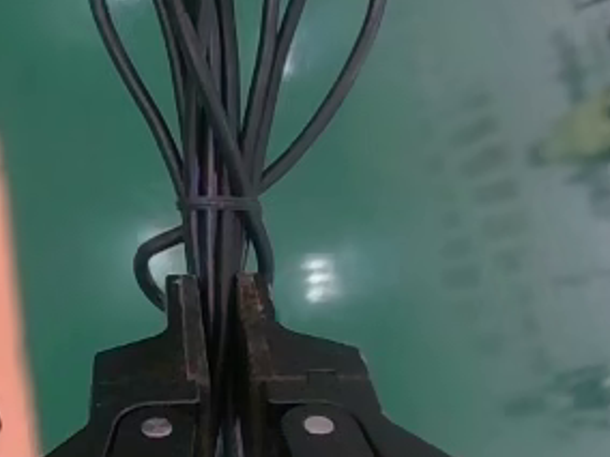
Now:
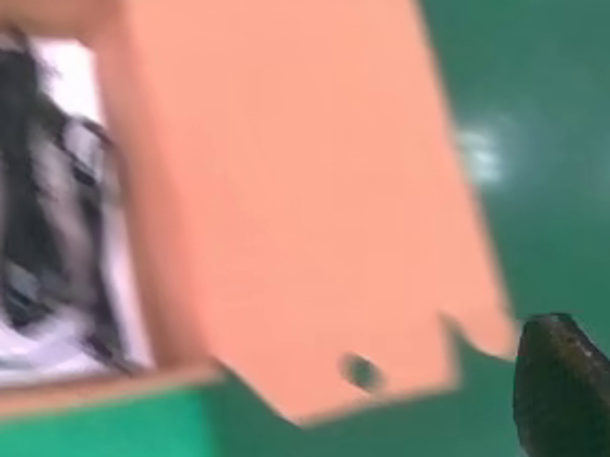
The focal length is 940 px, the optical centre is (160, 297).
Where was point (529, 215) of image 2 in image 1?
hidden
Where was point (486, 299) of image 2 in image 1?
out of view
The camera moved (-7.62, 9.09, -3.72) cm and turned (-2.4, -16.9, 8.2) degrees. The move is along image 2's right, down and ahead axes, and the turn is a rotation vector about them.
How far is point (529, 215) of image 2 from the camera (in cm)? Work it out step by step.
In image 1: hidden, so can't triangulate
Depth ≈ 69.6 cm
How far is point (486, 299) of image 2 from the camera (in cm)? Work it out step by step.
In image 1: out of view, so can't triangulate
Depth ≈ 64.9 cm
